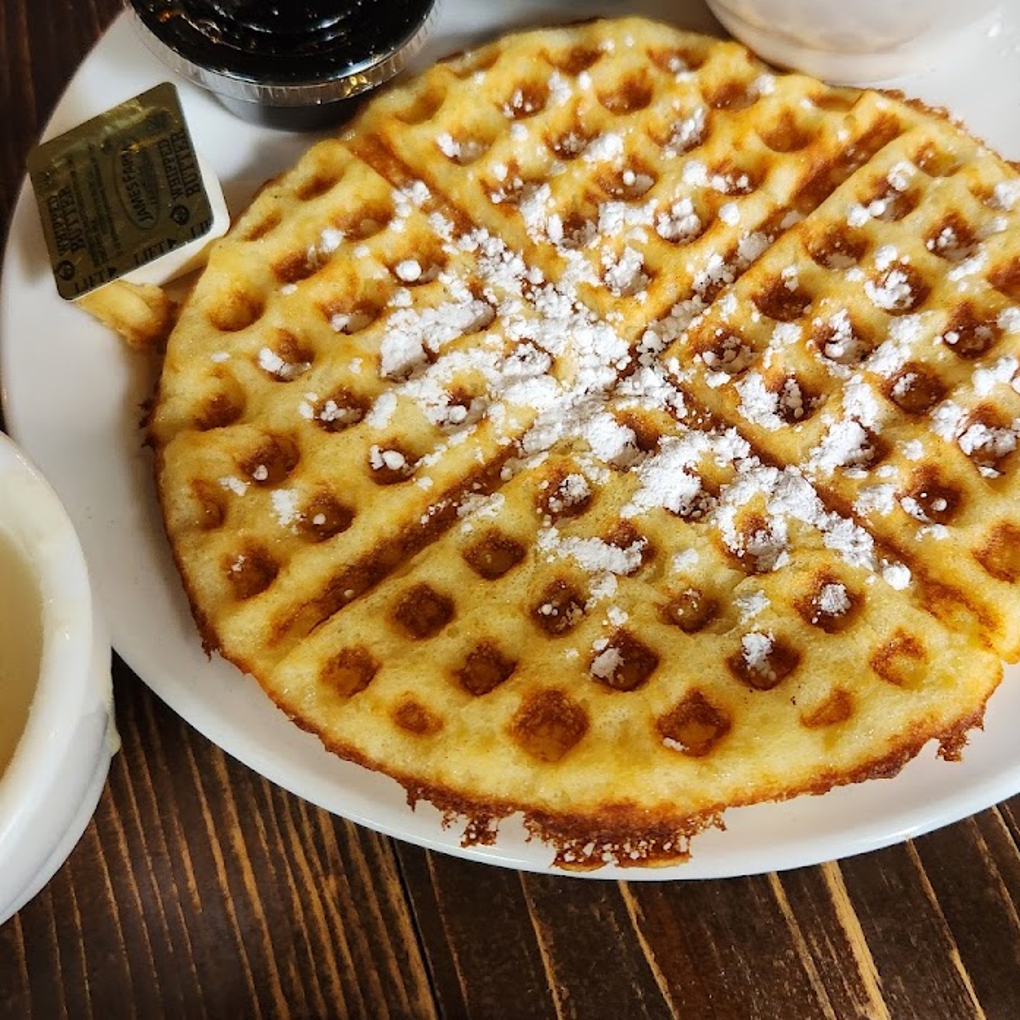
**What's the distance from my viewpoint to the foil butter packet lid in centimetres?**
33.5 cm

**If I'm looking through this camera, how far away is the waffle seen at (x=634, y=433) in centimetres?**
32.6 cm

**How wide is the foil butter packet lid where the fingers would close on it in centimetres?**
3.6 cm

